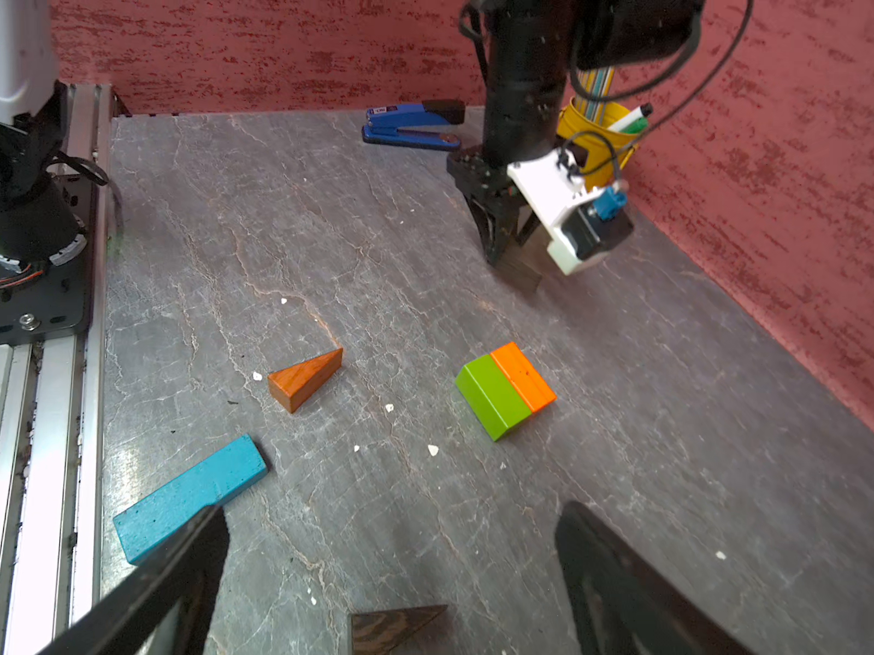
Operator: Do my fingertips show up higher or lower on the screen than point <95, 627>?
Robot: In the image, the fingertips appear higher than point <95, 627>.
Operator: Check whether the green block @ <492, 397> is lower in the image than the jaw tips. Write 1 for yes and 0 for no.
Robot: 0.
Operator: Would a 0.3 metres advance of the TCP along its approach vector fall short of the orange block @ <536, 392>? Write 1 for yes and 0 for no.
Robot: 0
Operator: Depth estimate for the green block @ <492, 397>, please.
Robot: 0.307 metres.
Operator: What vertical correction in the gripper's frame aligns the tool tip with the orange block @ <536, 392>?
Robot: Shift 0.105 metres down.
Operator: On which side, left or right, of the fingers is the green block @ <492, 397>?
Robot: That's right.
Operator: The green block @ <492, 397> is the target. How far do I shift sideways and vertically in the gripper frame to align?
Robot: Go 0.087 metres right and 0.102 metres down.
